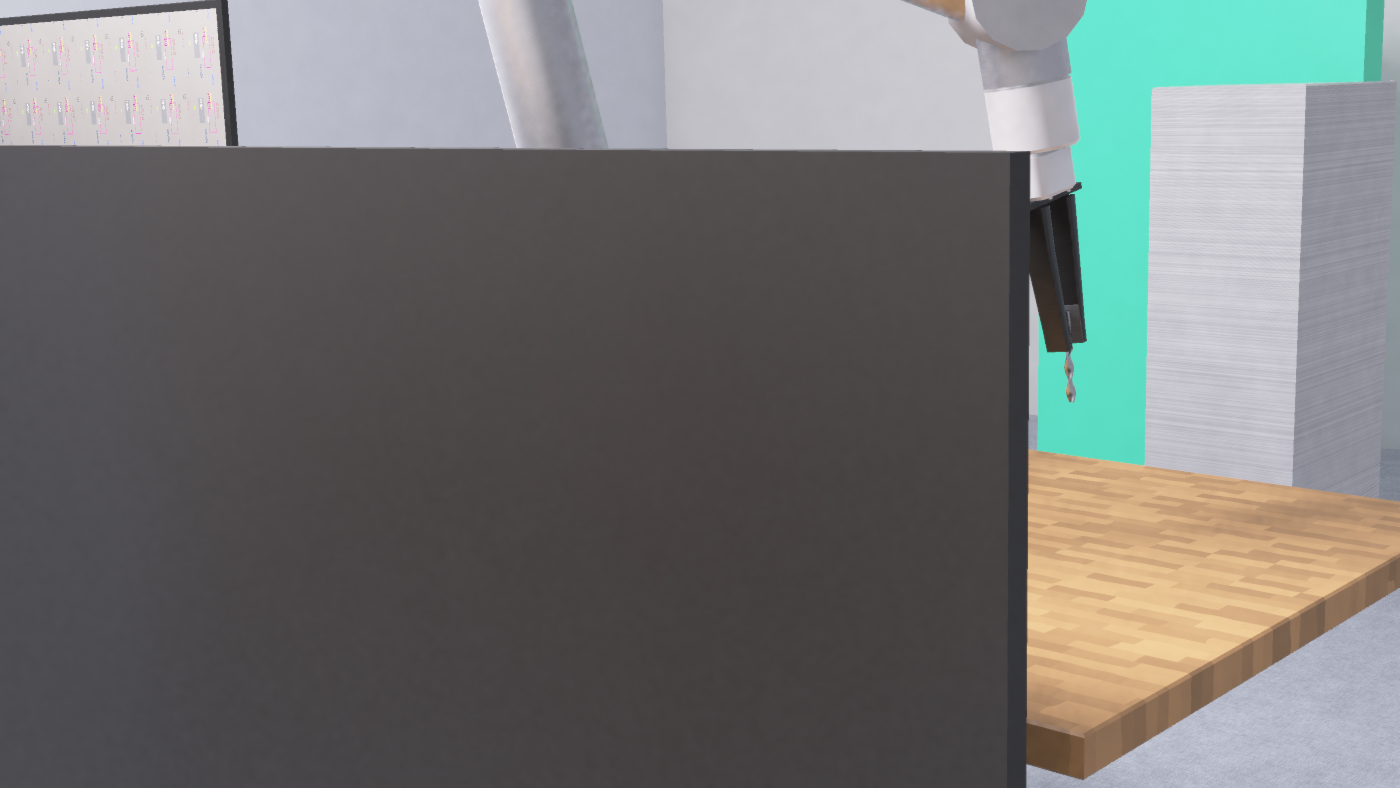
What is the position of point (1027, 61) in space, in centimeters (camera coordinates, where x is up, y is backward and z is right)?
(26.1, -134.1, 25.7)

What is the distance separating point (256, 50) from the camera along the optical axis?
171.80 inches

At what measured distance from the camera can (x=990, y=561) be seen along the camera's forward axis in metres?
0.934

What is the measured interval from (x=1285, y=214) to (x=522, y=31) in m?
2.273

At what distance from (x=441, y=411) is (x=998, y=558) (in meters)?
0.475

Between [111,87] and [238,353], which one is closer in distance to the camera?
[238,353]

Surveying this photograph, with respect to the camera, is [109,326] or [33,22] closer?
[109,326]

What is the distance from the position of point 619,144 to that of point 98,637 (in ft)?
13.442

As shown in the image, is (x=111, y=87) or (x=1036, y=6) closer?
(x=1036, y=6)

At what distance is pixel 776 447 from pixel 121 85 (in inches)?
44.35

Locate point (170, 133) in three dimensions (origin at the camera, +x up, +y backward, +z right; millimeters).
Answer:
(276, -1812, -561)

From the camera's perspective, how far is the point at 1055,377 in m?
3.931

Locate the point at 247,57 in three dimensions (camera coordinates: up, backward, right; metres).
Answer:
(0.854, -4.342, -1.148)

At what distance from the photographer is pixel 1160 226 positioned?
339.8 centimetres

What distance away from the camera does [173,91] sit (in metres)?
1.797

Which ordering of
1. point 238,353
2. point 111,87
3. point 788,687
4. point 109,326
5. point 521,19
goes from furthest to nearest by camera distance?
point 111,87, point 109,326, point 238,353, point 521,19, point 788,687

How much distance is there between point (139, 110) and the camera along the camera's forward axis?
1.840m

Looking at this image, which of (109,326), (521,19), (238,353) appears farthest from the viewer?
(109,326)

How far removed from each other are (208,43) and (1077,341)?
0.932m

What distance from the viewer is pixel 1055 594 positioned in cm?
131.1

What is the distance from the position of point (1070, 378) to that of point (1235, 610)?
25.2 cm

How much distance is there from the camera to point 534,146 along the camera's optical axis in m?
1.338

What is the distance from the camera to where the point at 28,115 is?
1977 millimetres
